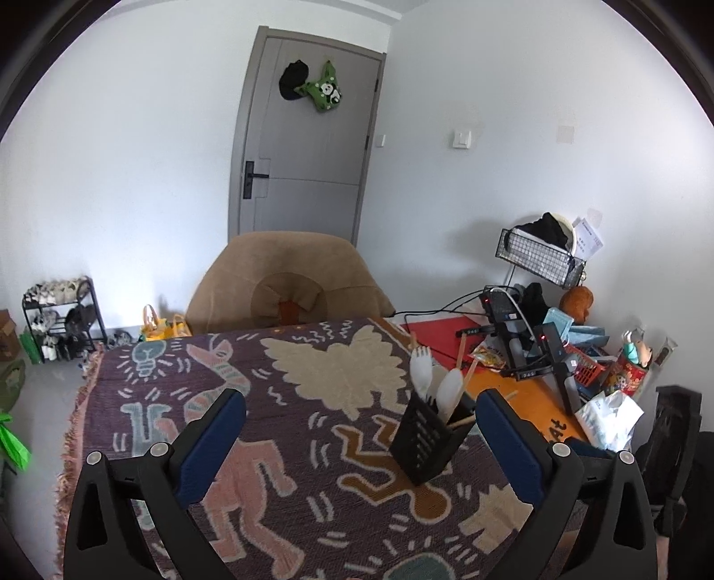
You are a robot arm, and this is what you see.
Operator: is the spot at pixel (303, 113) further away than 0.6 m from cam
Robot: Yes.
Operator: At what distance from the camera does the spot at pixel (283, 120) appear?
Robot: From where the picture was taken, the spot at pixel (283, 120) is about 1.29 m away.
Operator: Estimate the real-world distance between the spot at pixel (283, 120) and the spot at pixel (230, 413).
Robot: The spot at pixel (283, 120) and the spot at pixel (230, 413) sit about 1.71 m from each other.
